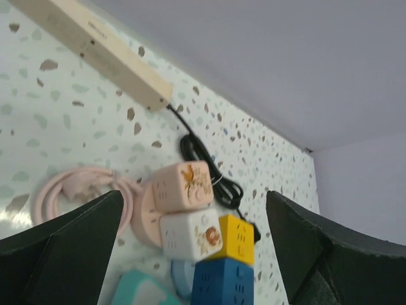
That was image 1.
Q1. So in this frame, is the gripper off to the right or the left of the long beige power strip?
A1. Right.

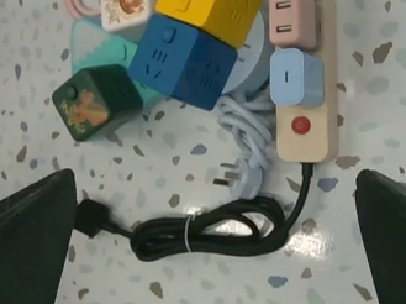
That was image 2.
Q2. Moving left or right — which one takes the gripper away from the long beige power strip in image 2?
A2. Left.

